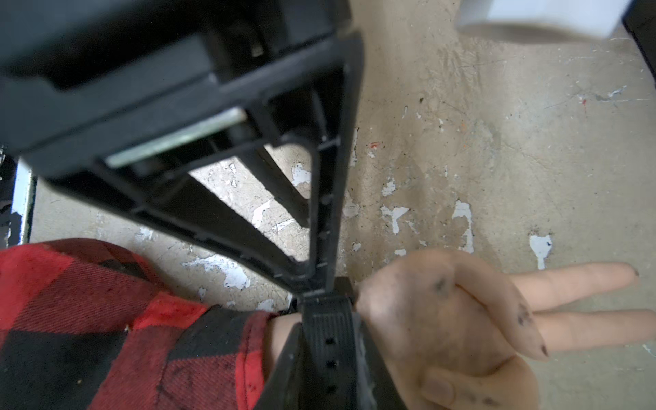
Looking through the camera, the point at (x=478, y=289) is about 4.1 inches away.
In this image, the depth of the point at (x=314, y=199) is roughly 2.2 inches.
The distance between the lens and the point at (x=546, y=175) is 8.0 inches.
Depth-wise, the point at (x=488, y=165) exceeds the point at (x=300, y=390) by 4.6 inches.
